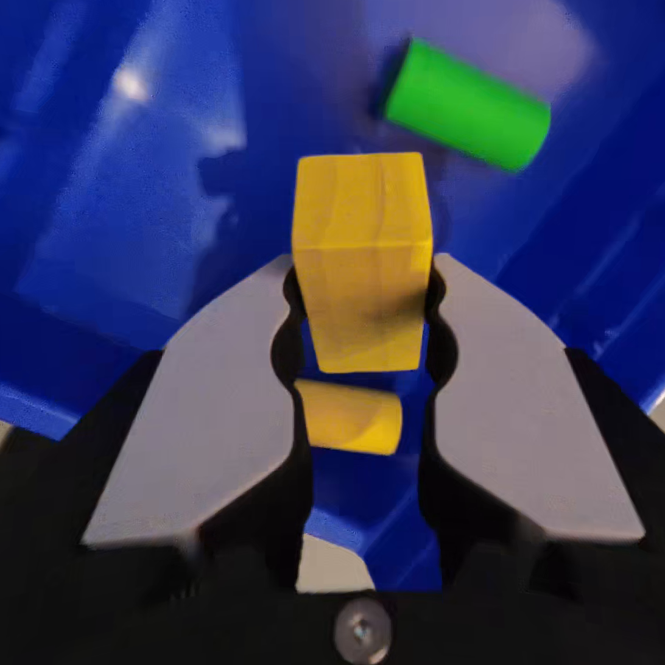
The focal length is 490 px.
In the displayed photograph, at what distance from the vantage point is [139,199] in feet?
0.69

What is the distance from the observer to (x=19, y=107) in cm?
14.4

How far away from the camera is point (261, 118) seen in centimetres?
19.6

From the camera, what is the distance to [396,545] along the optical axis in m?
0.22

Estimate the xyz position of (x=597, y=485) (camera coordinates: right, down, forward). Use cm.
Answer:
(3.8, 2.1, 6.9)

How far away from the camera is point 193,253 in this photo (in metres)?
0.22

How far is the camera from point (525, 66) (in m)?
0.19

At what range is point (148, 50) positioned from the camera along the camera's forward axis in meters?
0.18

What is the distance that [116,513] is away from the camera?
0.232 ft

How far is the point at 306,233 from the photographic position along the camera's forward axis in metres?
0.10
